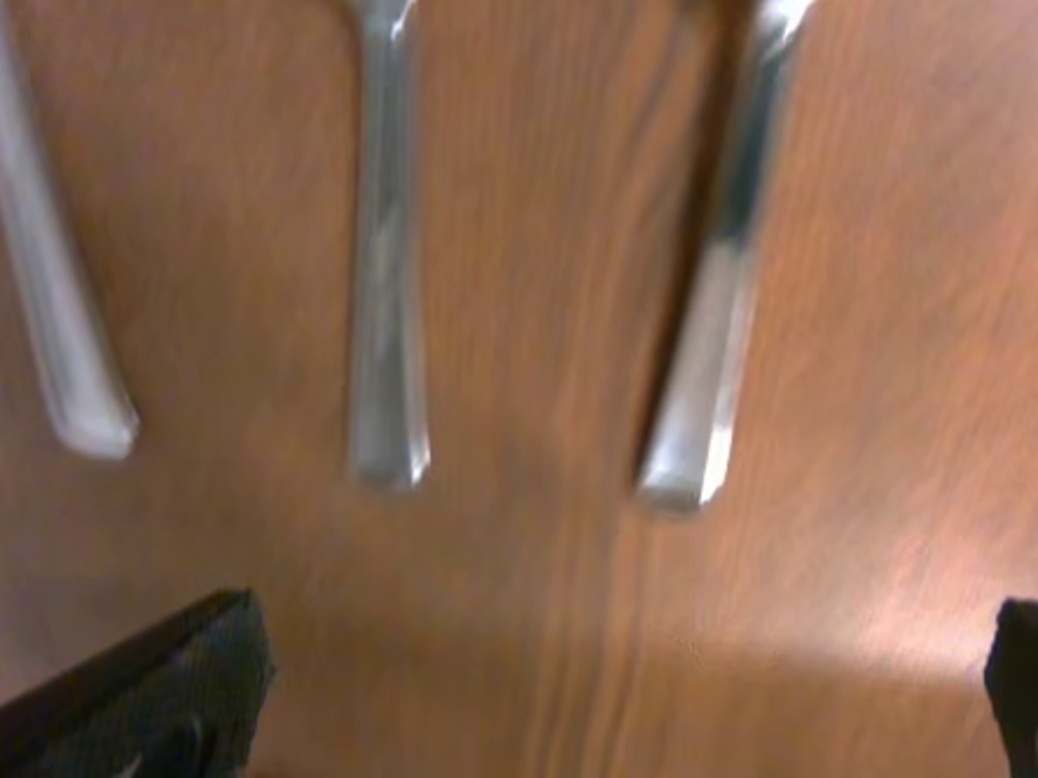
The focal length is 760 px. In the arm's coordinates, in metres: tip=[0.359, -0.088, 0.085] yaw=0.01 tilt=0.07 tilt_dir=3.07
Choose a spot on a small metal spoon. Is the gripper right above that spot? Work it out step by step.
Small metal spoon: pixel (391, 323)
Going straight down, the gripper lands at: (653, 338)
Gap right in the image: about -0.063 m
Gap up in the image: about 0.002 m
Image right, in the arm's axes = (cos(yaw), sin(yaw)) = (cos(0.01), sin(0.01)) = (1.000, 0.010)
Image up, in the arm's axes = (-sin(yaw), cos(yaw)) = (-0.010, 1.000)
Move = gap right * image right + gap up * image up = -0.063 * (1.000, 0.010) + 0.002 * (-0.010, 1.000) = (-0.063, 0.001) m
Goal = tip + move = (0.359, -0.088) + (-0.063, 0.001) = (0.296, -0.087) m
Length of the move = sqrt((-0.063)^2 + 0.001^2) = 0.063 m
Lined up (within 0.02 m)? 0.063 >= 0.02, so no
